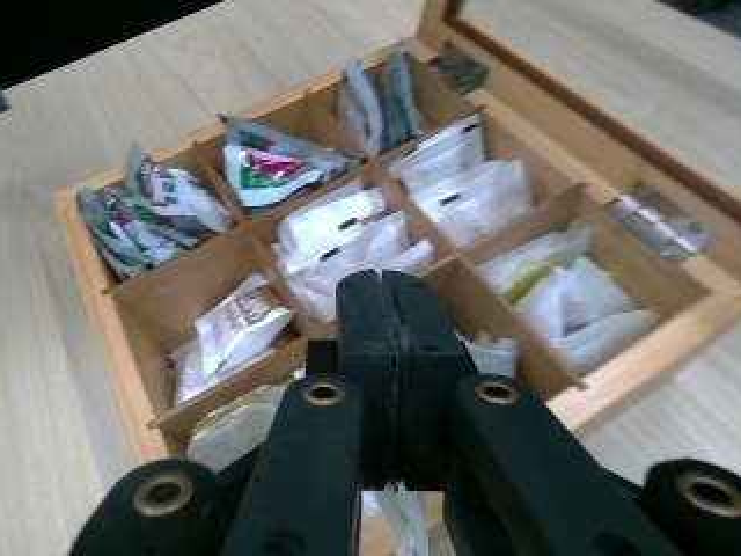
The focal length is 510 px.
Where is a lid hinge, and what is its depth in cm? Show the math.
Position in the image: (675, 232)
Endpoints: (625, 193), (697, 251)
Span in pixels = √((697 − 625)² + (251 − 193)²) = 92 px
Actual span ≈ 3.7 cm
Distance from the camera = focal length × actual span / span in pixels = 510 × 3.7 / 92 = 20.5 cm
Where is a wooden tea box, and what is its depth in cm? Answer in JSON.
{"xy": [695, 193], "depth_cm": 20.0}
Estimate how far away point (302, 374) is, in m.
0.196
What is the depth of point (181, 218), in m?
0.235
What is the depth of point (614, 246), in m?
0.224
